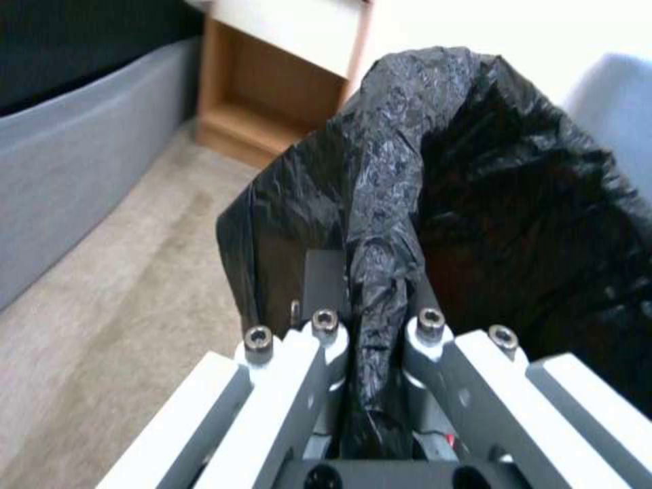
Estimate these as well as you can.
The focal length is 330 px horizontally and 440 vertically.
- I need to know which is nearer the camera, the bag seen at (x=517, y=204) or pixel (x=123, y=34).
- The nearer one is the bag seen at (x=517, y=204).
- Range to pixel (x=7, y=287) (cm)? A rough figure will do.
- Close to 46 centimetres.
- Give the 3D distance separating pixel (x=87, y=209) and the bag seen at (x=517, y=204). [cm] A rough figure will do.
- Roughly 67 centimetres in a straight line.
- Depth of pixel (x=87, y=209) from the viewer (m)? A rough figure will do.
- Close to 0.59 metres.
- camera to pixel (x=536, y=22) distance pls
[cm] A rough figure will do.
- I'd estimate 108 centimetres.
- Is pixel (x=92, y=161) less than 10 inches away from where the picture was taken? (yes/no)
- No.
